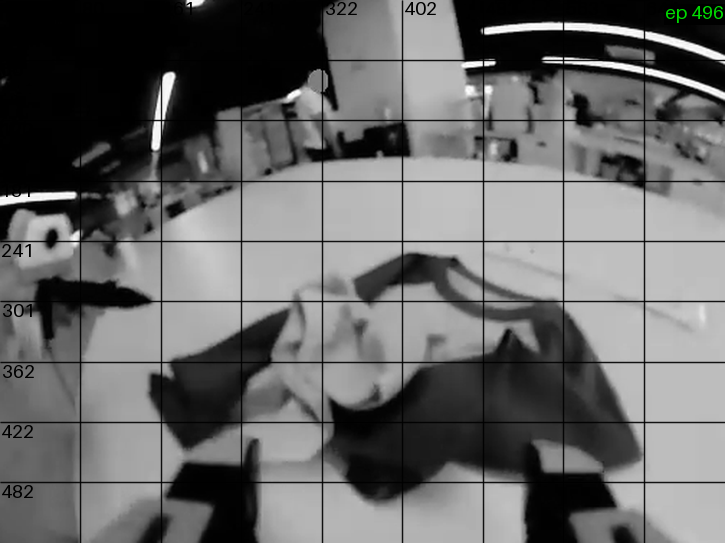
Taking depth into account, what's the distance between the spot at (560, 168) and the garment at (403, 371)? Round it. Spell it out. Two hundred twenty-four centimetres.
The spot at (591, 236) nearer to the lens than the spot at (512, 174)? Yes.
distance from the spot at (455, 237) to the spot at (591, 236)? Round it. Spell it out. Twenty-two centimetres.
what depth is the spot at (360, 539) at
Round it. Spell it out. Twelve centimetres.
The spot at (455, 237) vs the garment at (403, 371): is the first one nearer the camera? No.
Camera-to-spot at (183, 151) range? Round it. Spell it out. Four hundred seventy-two centimetres.
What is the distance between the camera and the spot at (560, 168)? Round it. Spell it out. One hundred seventy-four centimetres.
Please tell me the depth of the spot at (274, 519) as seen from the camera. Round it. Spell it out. Thirteen centimetres.
